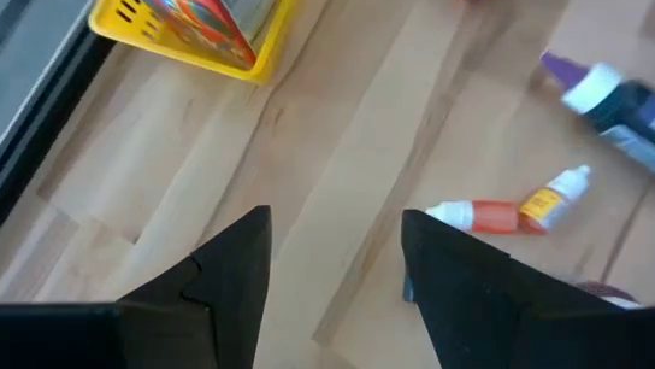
Question: Is the white cap seen at column 602, row 80 lost if only the left half of the frame is kept?
1. no
2. yes
Answer: 2

Question: In an upside-down mirrored copy of this picture, flipped only top to bottom, which half holds the white cap seen at column 602, row 80: left or right?
1. left
2. right
Answer: 2

